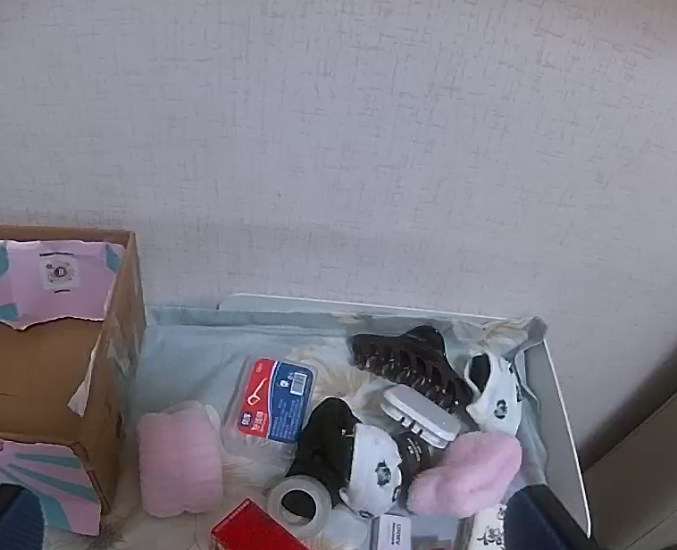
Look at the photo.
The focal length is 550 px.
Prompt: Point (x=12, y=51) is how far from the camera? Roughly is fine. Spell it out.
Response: Two hundred fifty-four millimetres

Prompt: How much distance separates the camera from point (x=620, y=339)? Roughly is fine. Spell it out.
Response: Four hundred fifty-three millimetres

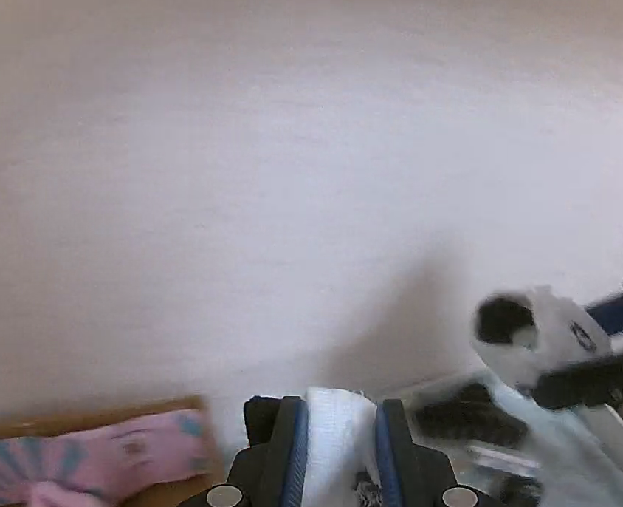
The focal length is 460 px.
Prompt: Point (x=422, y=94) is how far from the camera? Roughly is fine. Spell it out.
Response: Two hundred seventy-six millimetres

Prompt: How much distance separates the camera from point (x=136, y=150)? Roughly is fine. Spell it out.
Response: Two hundred thirty-three millimetres

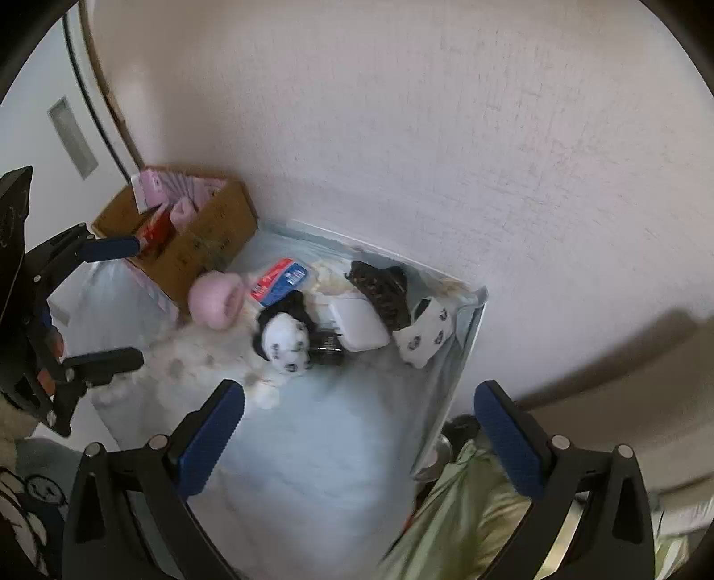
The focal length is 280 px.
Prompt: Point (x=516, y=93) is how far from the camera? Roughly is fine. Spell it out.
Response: One hundred four millimetres

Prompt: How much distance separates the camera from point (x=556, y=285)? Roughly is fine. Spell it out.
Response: One hundred ninety-four millimetres

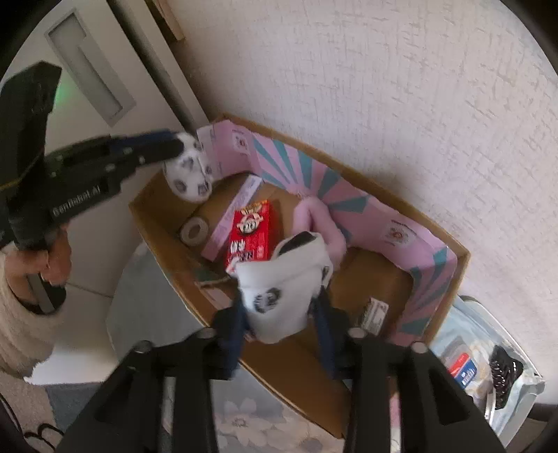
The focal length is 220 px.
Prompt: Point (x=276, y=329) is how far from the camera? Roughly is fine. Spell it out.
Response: One hundred six millimetres

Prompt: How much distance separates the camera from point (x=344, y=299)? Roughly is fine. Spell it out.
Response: Two hundred six millimetres

